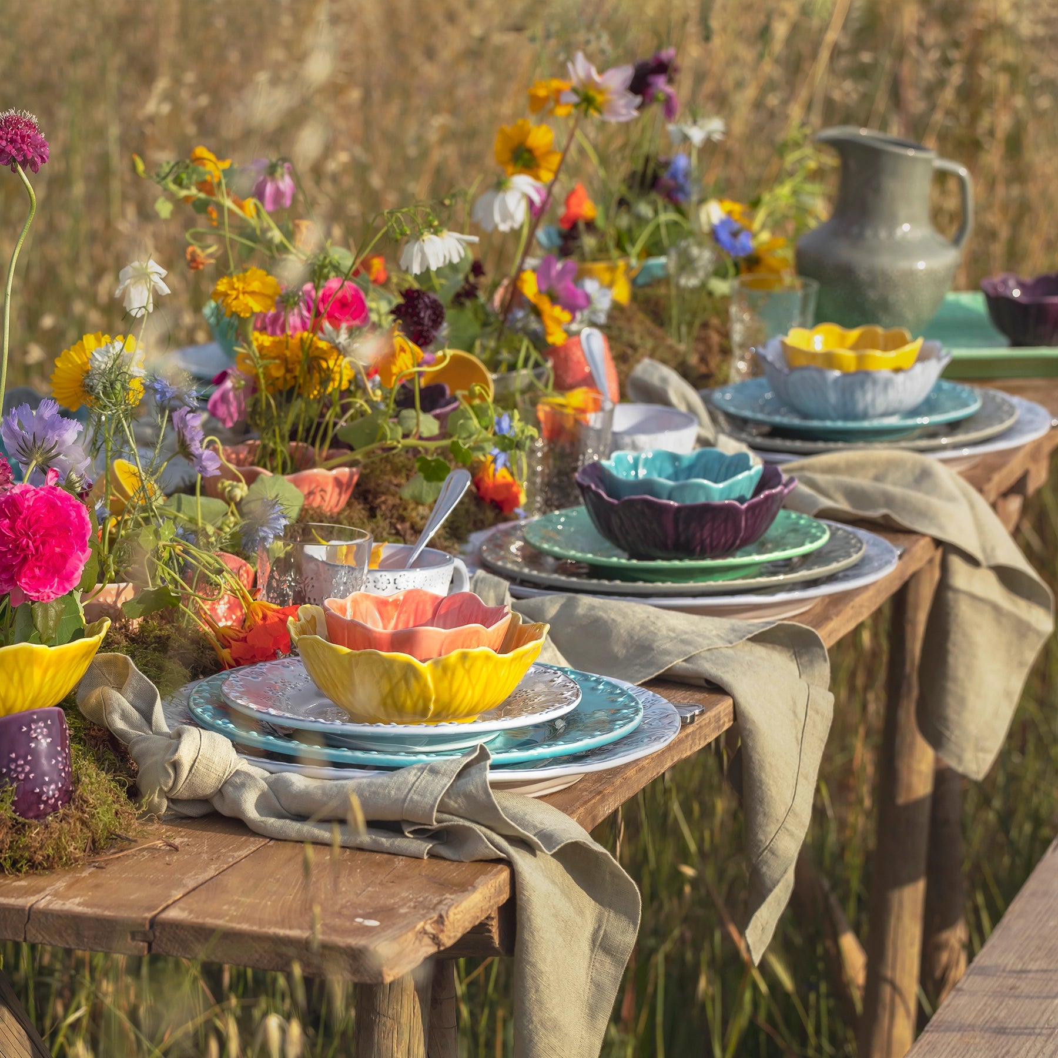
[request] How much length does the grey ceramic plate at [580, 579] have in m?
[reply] 0.29
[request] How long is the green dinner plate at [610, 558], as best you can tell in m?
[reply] 0.23
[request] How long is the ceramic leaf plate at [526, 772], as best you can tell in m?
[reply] 0.29
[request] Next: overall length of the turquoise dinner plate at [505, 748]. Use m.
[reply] 0.27
